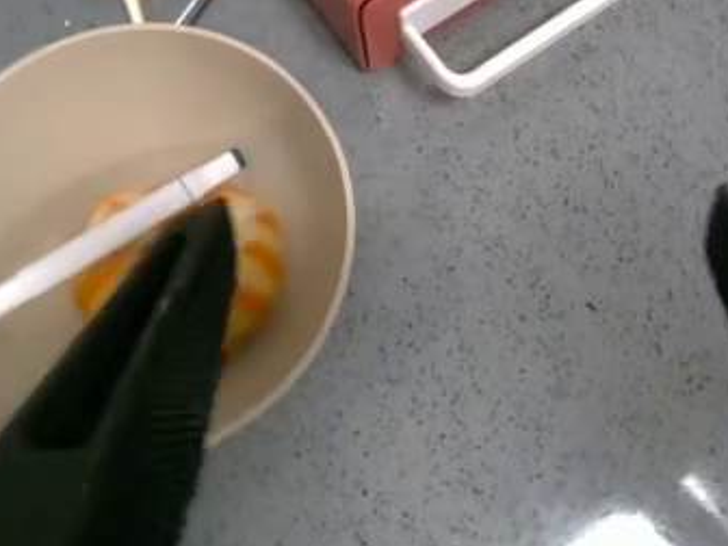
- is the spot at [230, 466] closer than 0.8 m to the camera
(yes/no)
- yes
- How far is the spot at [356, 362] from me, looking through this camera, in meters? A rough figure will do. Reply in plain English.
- The camera sees the spot at [356, 362] at a depth of 0.38 m.
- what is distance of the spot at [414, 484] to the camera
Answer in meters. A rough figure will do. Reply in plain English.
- The distance from the camera to the spot at [414, 484] is 0.37 m.
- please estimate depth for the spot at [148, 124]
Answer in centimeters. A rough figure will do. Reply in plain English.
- In this image, the depth of the spot at [148, 124] is roughly 38 cm.
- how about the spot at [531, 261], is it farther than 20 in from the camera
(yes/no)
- no
